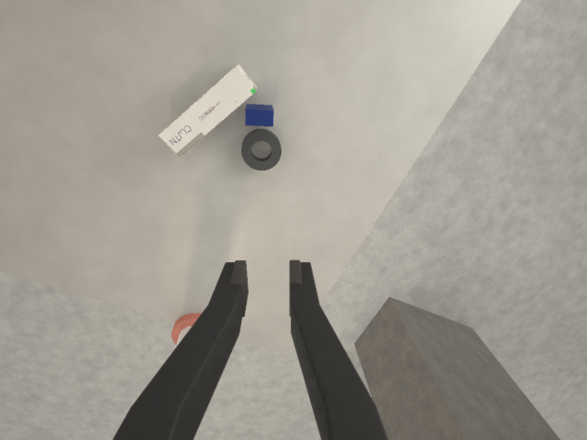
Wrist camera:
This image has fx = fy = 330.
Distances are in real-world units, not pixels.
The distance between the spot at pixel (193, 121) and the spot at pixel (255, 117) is 8cm.
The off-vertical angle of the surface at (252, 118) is 90 deg.
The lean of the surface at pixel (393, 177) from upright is 90 deg.
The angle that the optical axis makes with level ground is 63 deg.
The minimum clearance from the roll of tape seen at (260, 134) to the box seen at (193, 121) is 4cm.
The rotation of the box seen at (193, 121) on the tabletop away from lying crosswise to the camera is 38 deg.
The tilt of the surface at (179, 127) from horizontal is 0 deg.
